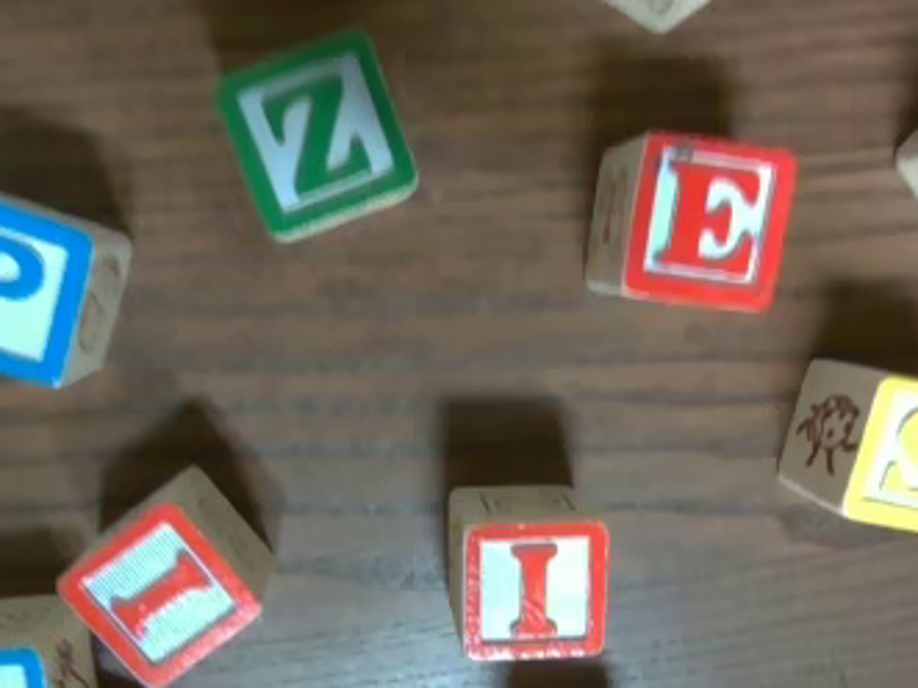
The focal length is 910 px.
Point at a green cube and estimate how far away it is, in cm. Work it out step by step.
Pixel: (328, 165)
Endpoints: (288, 54), (347, 221)
Size in the image = √((347 - 288)² + (221 - 54)²) = 177 px
True size ≈ 3.1 cm
Distance = focal length × true size / size in the image = 910 × 3.1 / 177 = 15.9 cm
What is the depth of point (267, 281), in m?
0.197
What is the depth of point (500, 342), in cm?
20.3
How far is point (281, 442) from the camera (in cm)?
20.6
